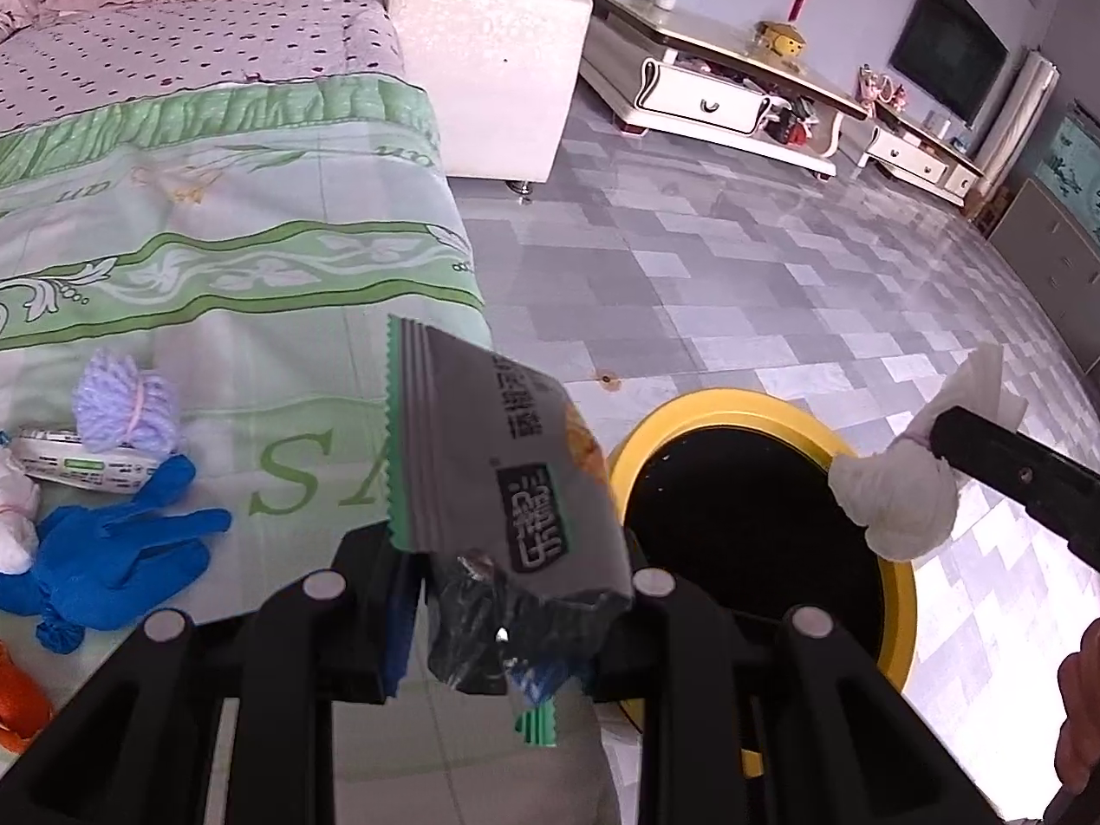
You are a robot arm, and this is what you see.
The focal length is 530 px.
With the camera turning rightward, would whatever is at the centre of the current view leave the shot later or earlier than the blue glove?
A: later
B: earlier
A
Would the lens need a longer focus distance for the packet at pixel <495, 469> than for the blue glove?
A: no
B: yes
A
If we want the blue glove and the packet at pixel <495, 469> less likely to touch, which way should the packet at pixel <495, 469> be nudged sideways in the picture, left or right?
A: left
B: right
B
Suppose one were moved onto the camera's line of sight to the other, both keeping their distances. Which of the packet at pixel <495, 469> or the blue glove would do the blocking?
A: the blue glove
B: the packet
B
